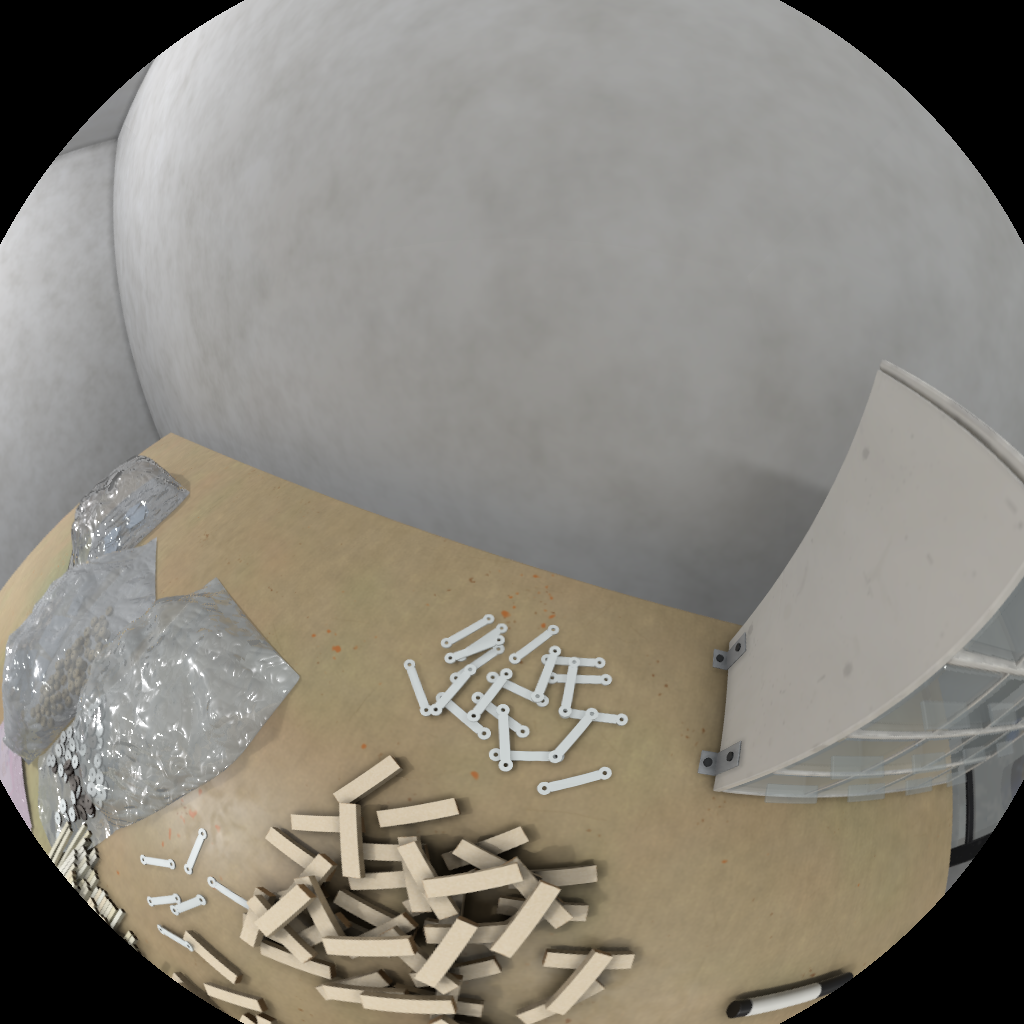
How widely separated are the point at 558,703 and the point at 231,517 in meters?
0.57

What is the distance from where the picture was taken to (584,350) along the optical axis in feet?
1.01

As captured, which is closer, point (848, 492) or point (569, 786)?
point (848, 492)

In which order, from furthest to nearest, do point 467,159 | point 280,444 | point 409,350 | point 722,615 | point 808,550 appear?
point 280,444
point 722,615
point 409,350
point 467,159
point 808,550

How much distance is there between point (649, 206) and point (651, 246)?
0.128ft

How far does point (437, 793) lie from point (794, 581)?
0.32 meters

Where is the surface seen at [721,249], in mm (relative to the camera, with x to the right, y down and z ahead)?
(176, -221, 196)

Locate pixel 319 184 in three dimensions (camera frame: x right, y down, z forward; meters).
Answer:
(-0.258, -0.438, 0.265)

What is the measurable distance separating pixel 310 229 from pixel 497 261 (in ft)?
1.01

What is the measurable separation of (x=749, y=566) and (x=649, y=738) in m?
0.25

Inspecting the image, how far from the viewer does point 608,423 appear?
13.51 inches

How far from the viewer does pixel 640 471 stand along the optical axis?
14.13 inches

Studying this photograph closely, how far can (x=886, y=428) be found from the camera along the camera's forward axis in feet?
0.37

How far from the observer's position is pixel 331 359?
0.44 meters

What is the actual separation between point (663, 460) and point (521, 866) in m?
0.38

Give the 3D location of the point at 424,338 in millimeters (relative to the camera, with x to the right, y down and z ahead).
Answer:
(-103, -204, 366)

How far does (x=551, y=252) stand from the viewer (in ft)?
0.85

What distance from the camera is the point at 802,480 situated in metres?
0.28

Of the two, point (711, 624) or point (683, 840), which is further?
point (711, 624)

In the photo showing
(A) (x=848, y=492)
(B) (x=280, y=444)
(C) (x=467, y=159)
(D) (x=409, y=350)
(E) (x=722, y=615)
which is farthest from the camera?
(B) (x=280, y=444)

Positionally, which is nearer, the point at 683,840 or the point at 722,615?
the point at 683,840

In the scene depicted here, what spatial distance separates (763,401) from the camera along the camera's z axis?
25.6 cm

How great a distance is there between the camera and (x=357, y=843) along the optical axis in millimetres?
148
